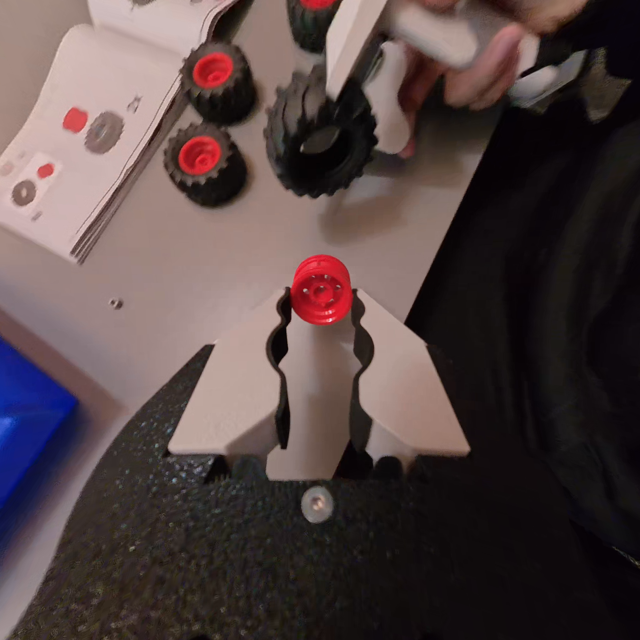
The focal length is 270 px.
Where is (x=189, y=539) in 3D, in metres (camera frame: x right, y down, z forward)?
(-0.022, 0.037, 0.045)

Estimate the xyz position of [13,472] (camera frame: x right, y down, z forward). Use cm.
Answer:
(-18.0, 8.9, 15.8)

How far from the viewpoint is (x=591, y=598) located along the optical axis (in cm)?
4.3

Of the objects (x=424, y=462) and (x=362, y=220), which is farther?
(x=362, y=220)

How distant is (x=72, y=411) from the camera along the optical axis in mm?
192

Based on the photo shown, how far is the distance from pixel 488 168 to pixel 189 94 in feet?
0.84

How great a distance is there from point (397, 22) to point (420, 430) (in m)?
0.16

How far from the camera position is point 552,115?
25.8cm

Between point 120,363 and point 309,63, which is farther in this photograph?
point 309,63

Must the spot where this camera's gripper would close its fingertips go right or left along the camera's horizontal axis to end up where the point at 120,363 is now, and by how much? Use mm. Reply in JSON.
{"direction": "left", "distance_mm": 146}

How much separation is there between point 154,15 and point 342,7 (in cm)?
23.7

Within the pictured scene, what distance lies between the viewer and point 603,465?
181 millimetres

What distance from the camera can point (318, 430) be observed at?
0.18 meters

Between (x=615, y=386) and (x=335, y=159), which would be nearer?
(x=335, y=159)

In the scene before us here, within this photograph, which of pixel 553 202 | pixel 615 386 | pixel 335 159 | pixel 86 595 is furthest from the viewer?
pixel 553 202

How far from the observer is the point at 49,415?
159 mm

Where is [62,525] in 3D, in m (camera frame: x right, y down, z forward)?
(-0.172, 0.137, 0.179)

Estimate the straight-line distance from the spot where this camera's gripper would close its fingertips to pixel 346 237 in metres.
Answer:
0.07

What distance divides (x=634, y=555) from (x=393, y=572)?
0.964ft

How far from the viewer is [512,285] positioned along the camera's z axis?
21.6 centimetres

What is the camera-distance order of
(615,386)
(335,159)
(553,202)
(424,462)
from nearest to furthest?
(424,462)
(335,159)
(615,386)
(553,202)

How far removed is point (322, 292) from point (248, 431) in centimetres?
8.4

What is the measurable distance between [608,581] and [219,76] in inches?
18.64

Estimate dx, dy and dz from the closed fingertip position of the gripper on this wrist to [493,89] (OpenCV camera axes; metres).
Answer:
(0.104, -0.124, 0.008)

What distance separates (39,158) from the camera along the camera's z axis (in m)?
0.23

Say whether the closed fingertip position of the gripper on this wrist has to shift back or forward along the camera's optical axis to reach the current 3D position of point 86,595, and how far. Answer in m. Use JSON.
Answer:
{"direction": "back", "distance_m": 0.112}

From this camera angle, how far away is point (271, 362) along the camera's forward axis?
0.290 ft
